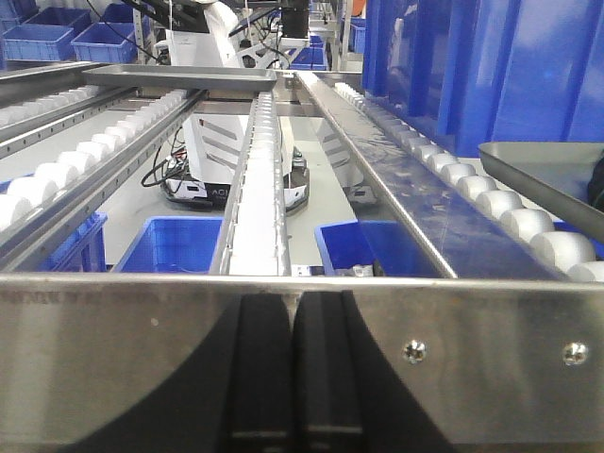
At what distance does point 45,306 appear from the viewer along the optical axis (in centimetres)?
14.6

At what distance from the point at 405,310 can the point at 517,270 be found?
94 millimetres

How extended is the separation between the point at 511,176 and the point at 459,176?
0.120ft

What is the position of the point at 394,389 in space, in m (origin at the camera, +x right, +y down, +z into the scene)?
(0.017, 0.031, 0.078)

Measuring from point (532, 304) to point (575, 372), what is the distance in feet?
0.082

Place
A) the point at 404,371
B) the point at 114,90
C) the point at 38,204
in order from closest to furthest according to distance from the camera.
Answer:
the point at 404,371 → the point at 38,204 → the point at 114,90

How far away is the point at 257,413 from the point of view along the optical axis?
0.239 ft

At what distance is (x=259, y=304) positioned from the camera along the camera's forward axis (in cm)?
10.6

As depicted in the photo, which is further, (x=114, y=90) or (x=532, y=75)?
(x=114, y=90)

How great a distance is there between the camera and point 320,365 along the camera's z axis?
83 mm

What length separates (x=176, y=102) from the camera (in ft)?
2.339

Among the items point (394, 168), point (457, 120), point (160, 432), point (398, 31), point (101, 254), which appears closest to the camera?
point (160, 432)

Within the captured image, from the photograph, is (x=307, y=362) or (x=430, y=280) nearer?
(x=307, y=362)

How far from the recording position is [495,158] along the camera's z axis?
1.197ft

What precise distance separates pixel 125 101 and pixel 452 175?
2.245 ft

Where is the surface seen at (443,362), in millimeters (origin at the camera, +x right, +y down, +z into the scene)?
(44, 45, 135)

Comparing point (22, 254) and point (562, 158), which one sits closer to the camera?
point (22, 254)

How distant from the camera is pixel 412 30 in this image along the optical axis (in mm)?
529

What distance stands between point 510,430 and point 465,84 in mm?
317

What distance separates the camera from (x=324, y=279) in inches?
5.64

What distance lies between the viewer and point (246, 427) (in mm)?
70

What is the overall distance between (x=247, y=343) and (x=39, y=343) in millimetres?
87

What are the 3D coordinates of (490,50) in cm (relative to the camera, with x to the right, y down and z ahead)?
(16.0, -12.4, 37.4)
